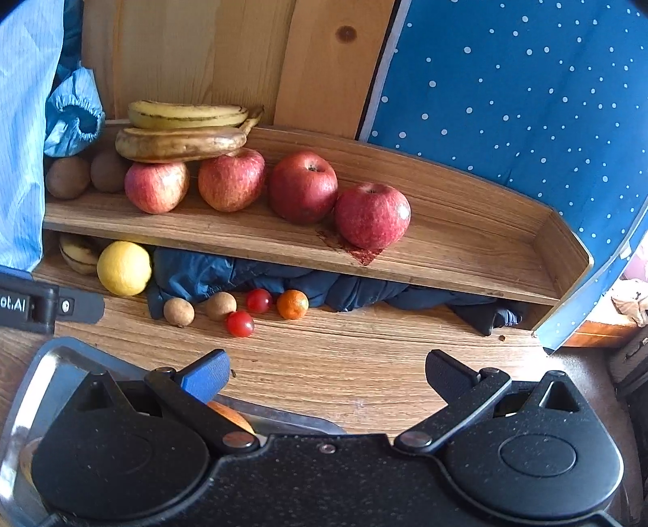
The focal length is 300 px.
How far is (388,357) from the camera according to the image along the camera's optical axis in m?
0.292

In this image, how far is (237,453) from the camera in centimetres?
5.2

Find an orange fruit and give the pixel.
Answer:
(230, 416)

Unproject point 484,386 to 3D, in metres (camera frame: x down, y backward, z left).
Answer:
(0.032, -0.078, -0.047)

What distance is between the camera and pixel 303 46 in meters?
0.227

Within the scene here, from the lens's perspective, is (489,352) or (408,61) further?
(489,352)

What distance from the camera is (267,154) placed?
0.293m

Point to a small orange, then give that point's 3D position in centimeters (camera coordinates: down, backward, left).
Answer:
(292, 305), at (2.4, -28.6, 3.3)

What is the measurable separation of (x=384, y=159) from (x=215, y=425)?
306 mm

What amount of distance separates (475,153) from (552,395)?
309 mm

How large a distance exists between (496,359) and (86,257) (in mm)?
486

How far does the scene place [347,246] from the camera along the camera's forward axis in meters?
0.287

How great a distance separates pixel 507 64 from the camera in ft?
0.676

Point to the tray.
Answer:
[41,373]

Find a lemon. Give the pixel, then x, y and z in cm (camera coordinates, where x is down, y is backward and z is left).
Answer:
[124,267], at (-1.1, -24.2, 19.3)

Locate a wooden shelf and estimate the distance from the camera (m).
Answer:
(465,239), 0.340 m

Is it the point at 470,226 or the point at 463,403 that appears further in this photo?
the point at 470,226

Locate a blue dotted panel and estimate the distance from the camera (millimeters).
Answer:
(527,101), 235 millimeters

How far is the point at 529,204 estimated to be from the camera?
0.333m

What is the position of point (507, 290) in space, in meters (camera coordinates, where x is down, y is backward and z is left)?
(0.012, -0.298, -0.202)

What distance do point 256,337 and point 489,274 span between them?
0.259 metres

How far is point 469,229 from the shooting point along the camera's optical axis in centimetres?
35.6

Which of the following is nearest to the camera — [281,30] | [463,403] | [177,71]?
[463,403]
